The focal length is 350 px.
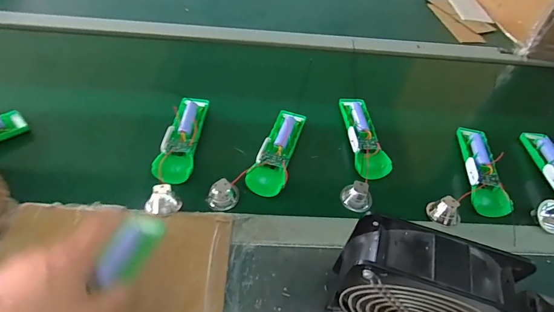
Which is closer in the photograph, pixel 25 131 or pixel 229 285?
pixel 229 285

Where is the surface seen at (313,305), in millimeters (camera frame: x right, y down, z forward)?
(41, 167, 387)

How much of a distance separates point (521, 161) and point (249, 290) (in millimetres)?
457

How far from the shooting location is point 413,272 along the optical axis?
0.272 m

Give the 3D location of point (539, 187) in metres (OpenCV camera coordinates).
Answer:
(0.377, 0.045, 0.498)

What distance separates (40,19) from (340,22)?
2.014 ft

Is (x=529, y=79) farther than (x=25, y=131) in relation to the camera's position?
Yes

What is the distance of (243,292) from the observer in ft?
1.276

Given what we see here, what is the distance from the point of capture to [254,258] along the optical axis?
1.352ft

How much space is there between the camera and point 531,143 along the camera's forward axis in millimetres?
515

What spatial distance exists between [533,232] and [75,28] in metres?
0.855

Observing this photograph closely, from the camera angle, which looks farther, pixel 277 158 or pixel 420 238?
pixel 277 158

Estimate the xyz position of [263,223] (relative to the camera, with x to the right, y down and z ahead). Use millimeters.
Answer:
(-17, 86, 442)

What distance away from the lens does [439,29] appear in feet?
2.316

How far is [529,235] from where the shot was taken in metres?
0.436

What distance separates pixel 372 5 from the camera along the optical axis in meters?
0.802

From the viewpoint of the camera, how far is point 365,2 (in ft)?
2.663

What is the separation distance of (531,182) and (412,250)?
34.8cm

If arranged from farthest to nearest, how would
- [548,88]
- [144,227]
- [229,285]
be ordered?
[548,88] > [229,285] > [144,227]

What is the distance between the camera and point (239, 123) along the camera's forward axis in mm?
951

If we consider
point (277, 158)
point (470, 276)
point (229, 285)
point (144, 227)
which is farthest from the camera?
point (277, 158)

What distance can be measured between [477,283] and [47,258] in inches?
13.44

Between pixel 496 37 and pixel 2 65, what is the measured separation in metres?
0.995
